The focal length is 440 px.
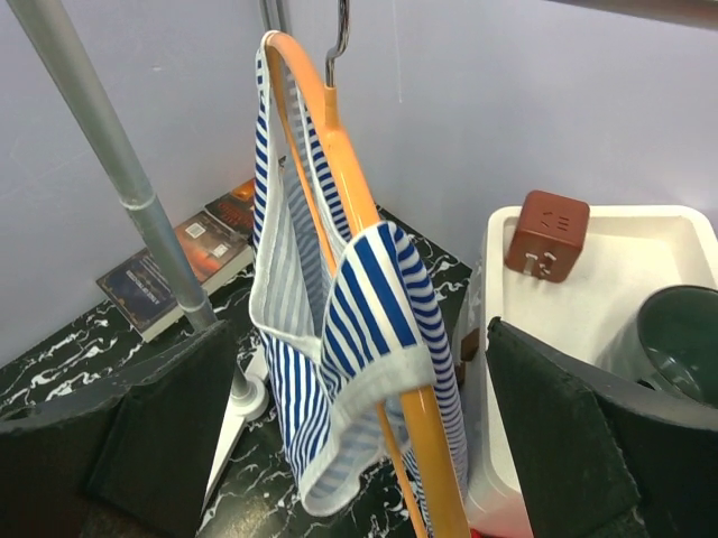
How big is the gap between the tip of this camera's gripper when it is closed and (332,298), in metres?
0.02

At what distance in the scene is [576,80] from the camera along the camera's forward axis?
413 mm

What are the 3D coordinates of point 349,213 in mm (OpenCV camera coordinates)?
(-5, -21, 152)

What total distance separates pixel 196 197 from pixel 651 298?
67.8 centimetres

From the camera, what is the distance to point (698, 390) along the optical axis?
0.31 metres

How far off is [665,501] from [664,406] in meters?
0.02

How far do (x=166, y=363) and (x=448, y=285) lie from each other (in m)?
0.62

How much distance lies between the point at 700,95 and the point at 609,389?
1.273 feet

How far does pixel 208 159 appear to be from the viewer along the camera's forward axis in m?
0.72

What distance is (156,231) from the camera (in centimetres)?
30.1

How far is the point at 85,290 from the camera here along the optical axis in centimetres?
68.7

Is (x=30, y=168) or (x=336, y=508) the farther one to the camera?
(x=30, y=168)

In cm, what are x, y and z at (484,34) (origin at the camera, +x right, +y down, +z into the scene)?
(12.4, -24.7, 44.8)

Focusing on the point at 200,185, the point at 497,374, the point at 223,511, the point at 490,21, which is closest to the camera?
the point at 497,374

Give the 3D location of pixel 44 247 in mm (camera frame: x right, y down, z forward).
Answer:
(-442, -37, 602)

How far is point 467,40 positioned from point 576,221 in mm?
234

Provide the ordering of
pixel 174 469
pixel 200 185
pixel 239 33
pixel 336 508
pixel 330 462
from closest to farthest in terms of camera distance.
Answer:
pixel 174 469 < pixel 330 462 < pixel 336 508 < pixel 239 33 < pixel 200 185

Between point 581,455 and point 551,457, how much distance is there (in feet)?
0.05

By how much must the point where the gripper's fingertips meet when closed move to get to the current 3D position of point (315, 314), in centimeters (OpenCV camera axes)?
(-2.8, 0.6, 12.3)

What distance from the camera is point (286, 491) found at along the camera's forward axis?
52.8 cm

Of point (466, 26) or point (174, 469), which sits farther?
point (466, 26)

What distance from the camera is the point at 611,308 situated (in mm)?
389

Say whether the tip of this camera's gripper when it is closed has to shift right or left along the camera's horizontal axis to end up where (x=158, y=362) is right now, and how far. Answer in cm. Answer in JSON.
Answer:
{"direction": "left", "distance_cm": 4.7}

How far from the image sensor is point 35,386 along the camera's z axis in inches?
24.08

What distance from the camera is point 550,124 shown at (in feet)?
1.51

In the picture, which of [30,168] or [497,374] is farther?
[30,168]

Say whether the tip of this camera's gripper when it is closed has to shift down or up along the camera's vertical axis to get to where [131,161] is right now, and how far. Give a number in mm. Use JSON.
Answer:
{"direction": "up", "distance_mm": 85}
